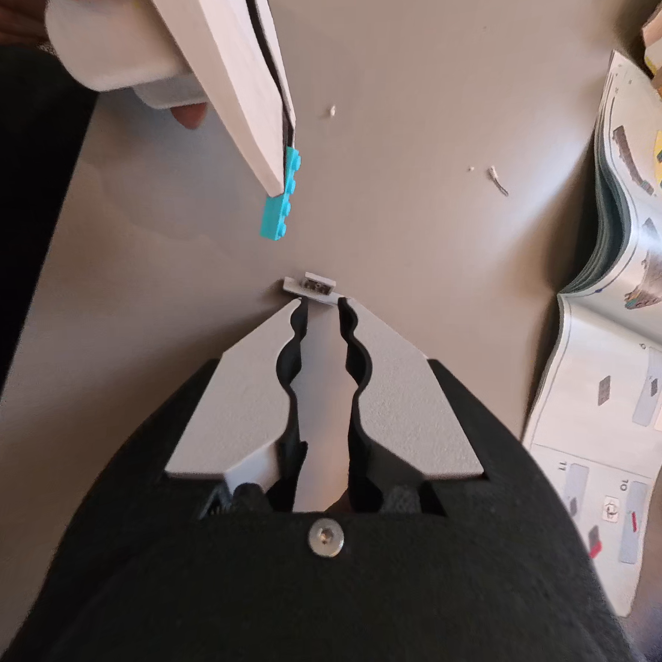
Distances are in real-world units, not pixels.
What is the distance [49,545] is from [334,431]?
128 millimetres

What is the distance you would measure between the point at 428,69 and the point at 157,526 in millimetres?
244

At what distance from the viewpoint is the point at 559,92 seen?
0.208 m

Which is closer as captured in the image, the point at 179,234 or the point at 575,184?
the point at 179,234

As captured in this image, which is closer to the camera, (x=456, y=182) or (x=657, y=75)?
(x=456, y=182)

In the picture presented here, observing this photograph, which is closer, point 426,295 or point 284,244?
point 284,244

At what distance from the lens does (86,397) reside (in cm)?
12.8

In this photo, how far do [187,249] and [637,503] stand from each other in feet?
1.111

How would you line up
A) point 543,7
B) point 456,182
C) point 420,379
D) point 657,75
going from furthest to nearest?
1. point 657,75
2. point 543,7
3. point 456,182
4. point 420,379

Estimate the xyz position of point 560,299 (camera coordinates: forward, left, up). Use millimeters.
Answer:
(200, -150, 20)

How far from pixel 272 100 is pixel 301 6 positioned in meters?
0.119

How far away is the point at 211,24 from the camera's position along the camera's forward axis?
74mm

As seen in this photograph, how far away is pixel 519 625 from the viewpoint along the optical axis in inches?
1.68

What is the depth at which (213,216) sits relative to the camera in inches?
5.67

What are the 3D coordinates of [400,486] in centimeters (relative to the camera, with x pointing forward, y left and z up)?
(6.1, -1.4, -3.1)

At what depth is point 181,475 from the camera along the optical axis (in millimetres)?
63

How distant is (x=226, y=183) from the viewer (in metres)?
0.146

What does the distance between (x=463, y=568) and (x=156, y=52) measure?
0.461 ft

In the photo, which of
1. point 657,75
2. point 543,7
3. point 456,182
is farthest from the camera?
point 657,75

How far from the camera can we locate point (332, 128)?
162 mm

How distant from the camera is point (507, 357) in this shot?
0.192 m

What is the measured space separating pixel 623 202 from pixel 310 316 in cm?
20.0

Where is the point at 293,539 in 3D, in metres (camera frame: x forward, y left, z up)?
(0.050, 0.006, -0.035)
